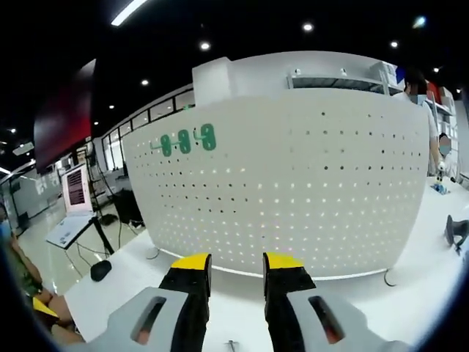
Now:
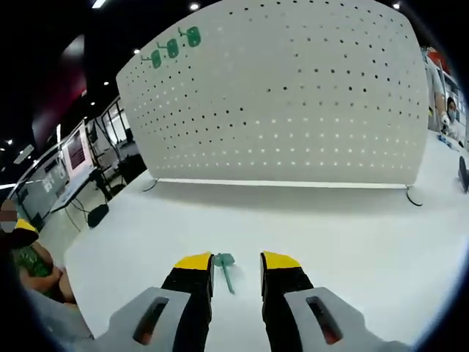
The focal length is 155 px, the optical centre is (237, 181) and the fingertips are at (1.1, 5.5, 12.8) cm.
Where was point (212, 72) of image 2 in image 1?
[222, 175]
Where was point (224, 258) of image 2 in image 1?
[232, 341]
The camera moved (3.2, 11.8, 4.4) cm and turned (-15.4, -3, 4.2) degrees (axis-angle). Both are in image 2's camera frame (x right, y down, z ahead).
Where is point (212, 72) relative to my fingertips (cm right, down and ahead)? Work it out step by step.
Match in image 1: (222, 175)
Lens distortion: too large to triangulate
Depth by eye: about 21.1 cm
Right of the camera: about -4.0 cm
Down from the camera: about -18.2 cm
Offset = (right, down, depth) - fingertips = (-4.0, -18.2, 21.1) - (1.1, 5.5, 12.8) = (-5.1, -23.7, 8.3) cm
Between the fingers? no
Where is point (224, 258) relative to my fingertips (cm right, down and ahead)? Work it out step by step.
Match in image 1: (232, 341)
Lens distortion: too large to triangulate
Depth by eye: about 15.5 cm
Right of the camera: about -1.4 cm
Down from the camera: about 8.4 cm
Offset = (right, down, depth) - fingertips = (-1.4, 8.4, 15.5) - (1.1, 5.5, 12.8) = (-2.5, 2.9, 2.7) cm
Between the fingers? no
